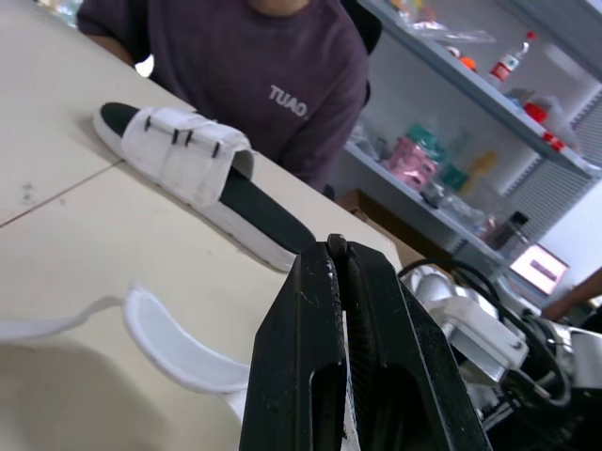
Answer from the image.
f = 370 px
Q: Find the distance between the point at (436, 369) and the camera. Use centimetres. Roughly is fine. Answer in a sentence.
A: Its depth is about 6 cm.
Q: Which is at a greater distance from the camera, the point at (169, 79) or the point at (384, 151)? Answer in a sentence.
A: I'd go with the point at (384, 151).
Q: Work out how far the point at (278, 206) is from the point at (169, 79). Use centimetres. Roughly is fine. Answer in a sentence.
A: I'd say 42 cm.
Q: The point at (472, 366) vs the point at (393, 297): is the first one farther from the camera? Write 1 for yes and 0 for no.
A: 1
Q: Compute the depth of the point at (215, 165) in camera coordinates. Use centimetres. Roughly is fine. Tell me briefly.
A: 35 cm, roughly.
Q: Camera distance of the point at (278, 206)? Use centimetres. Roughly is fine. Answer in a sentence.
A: It's roughly 43 cm from the lens.
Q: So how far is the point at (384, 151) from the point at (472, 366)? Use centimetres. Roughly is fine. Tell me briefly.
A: Just about 144 cm.
